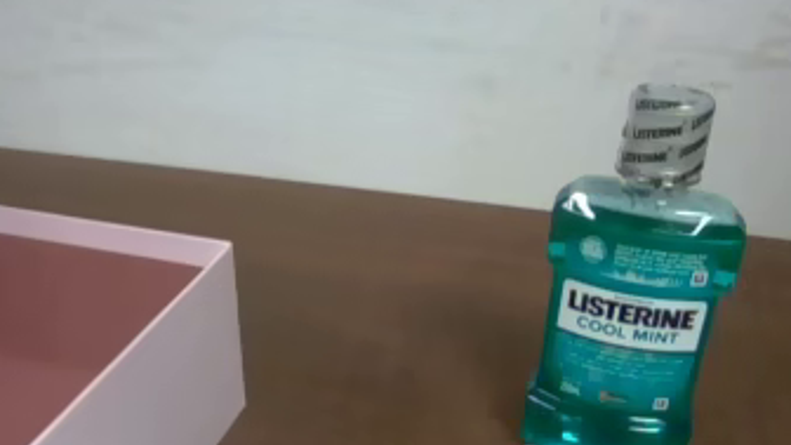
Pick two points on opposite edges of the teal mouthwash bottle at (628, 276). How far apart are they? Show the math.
Actual size: about 6.9 cm
Endpoints: (553, 265), (725, 292)
Apparent size = sqrt((725 - 553)^2 + (292 - 265)^2) = 174 px
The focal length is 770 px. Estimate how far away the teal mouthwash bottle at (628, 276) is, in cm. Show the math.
Depth = focal length * actual size / apparent size = 770 * 6.9 / 174 = 30.5 cm
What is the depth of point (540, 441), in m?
0.364
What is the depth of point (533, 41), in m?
0.566
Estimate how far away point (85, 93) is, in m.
0.664
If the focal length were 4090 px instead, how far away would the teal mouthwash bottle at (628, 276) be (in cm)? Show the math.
Depth = focal length * actual size / apparent size = 4090 * 6.9 / 174 = 162.2 cm
